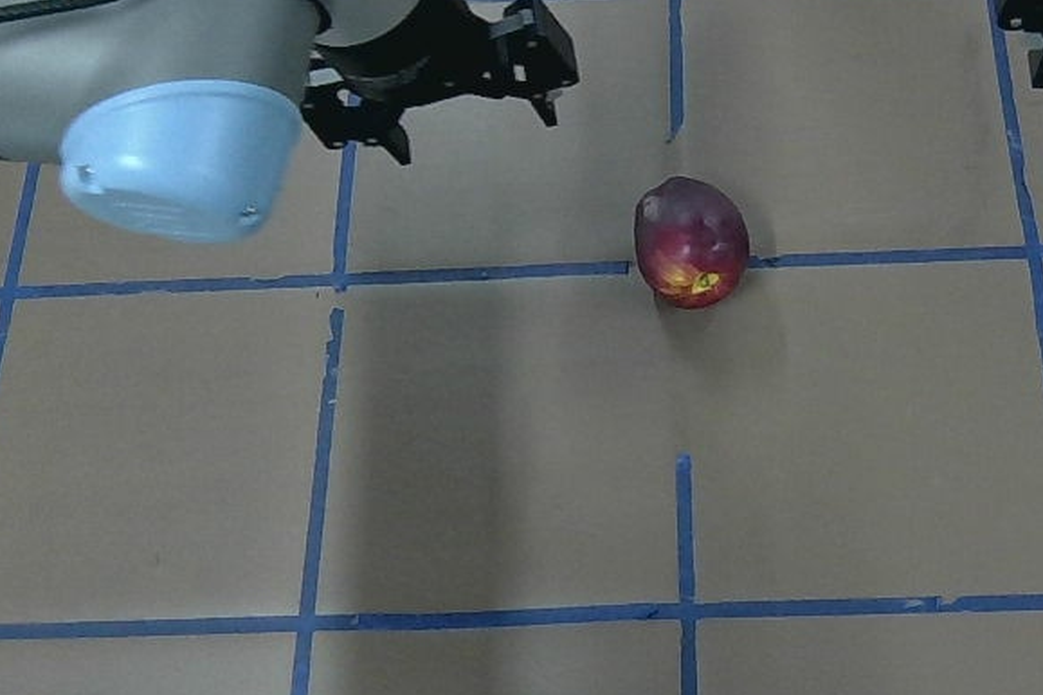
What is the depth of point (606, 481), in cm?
82.2
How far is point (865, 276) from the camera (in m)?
0.870
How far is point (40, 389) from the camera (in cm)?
87.0
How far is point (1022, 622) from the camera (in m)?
0.770
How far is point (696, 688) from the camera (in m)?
0.768
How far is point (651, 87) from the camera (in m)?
0.947
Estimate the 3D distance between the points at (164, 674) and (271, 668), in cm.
6.7
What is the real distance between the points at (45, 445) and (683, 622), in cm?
45.1
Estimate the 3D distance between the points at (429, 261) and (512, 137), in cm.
11.5
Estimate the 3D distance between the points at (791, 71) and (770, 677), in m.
0.438
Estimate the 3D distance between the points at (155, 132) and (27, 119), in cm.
6.1
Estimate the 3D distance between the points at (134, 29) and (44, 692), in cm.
52.5
